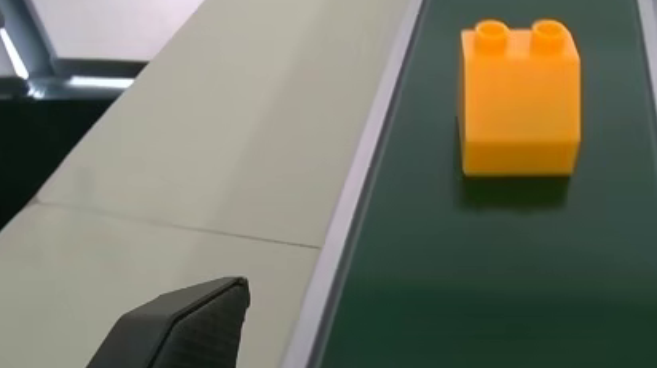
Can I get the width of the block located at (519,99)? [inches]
About 1.2 in.
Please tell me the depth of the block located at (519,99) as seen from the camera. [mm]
About 162 mm.
